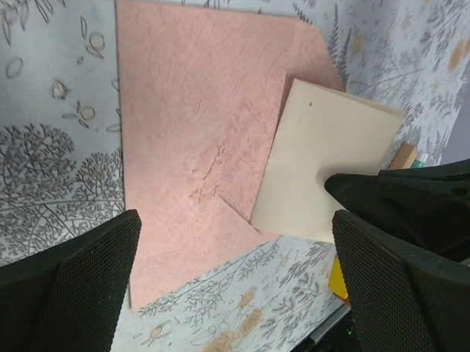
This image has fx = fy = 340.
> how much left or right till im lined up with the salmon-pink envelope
Left 0.013 metres
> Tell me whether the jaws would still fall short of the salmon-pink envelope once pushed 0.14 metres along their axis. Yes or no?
No
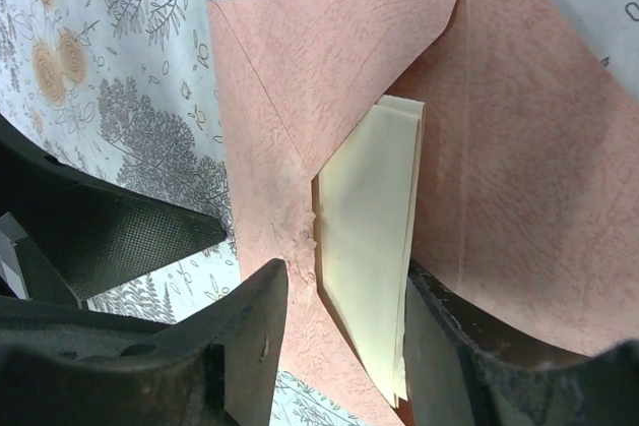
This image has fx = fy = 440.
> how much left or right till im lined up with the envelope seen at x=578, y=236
Right 0.060 metres
